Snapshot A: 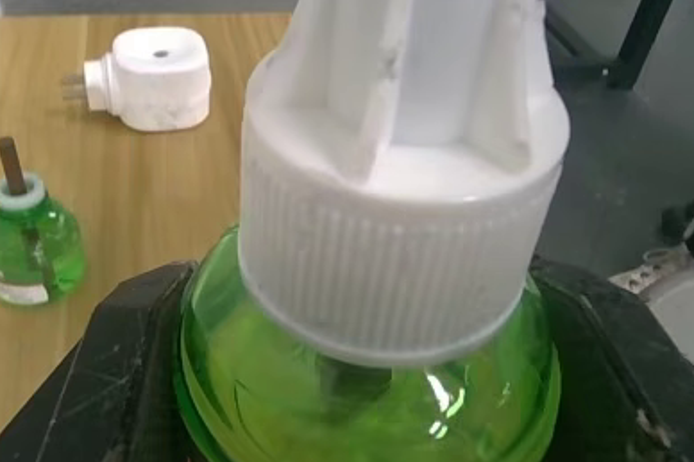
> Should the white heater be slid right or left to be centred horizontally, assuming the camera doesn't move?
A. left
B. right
B
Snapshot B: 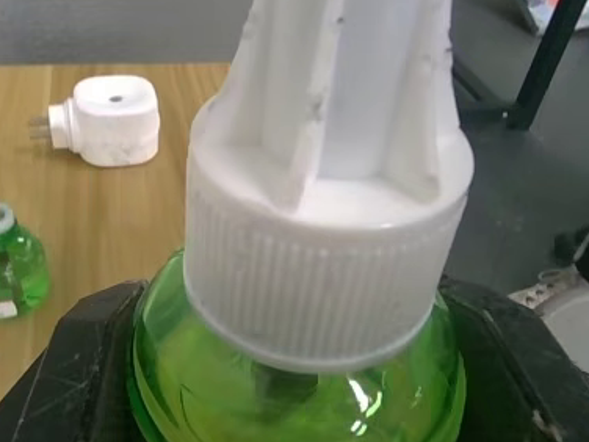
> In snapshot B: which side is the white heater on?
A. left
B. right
A
